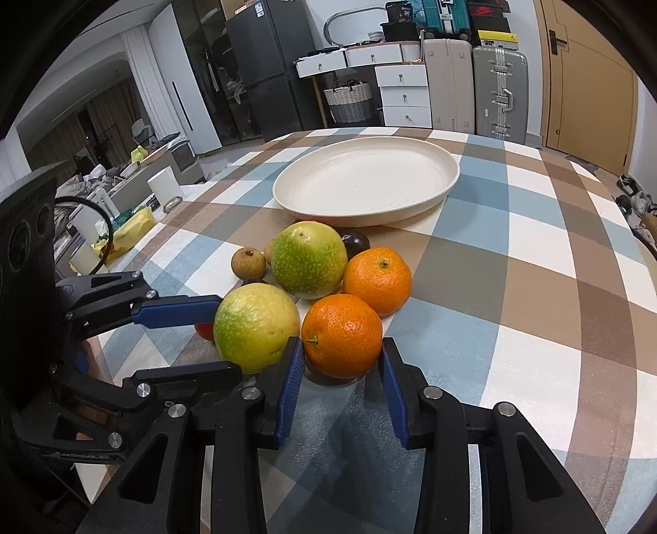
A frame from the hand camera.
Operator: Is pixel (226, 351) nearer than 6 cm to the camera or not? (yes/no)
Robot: No
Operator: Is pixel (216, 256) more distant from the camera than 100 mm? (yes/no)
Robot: Yes
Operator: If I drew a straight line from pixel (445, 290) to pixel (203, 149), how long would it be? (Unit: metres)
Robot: 4.050
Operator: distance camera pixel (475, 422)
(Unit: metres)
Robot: 0.067
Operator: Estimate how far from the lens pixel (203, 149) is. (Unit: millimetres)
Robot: 2968
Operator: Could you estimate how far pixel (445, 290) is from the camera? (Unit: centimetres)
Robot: 17.3
